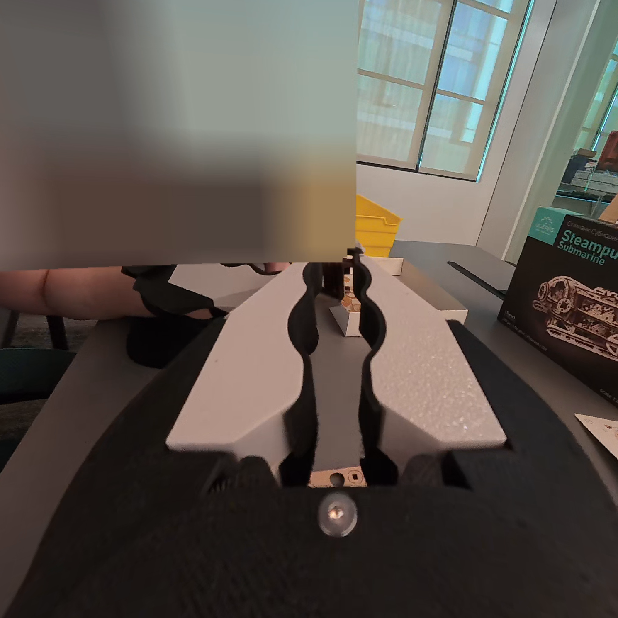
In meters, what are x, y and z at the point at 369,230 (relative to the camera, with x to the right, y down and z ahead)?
(0.103, -0.131, 0.527)

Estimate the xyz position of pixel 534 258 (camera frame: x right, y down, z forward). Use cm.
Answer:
(29.9, -6.8, 40.4)

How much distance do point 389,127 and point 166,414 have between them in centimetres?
323.6

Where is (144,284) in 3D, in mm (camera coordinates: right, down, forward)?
(-94, -16, 206)

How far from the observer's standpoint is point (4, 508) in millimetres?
214

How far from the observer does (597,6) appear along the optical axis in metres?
2.130

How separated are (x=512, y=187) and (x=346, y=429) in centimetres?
355.4

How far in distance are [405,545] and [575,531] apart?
0.028m

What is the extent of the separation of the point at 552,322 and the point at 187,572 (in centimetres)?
46.8

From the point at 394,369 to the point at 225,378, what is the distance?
3.9 centimetres

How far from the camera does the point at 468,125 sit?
2886 mm

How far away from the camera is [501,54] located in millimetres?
2632

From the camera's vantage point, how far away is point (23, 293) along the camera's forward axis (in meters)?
0.371

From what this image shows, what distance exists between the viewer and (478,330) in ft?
1.454

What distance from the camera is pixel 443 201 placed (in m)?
3.127

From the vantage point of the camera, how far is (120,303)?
1.184 ft

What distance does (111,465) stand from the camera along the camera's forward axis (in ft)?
0.221

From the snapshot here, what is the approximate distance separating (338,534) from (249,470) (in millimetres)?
18
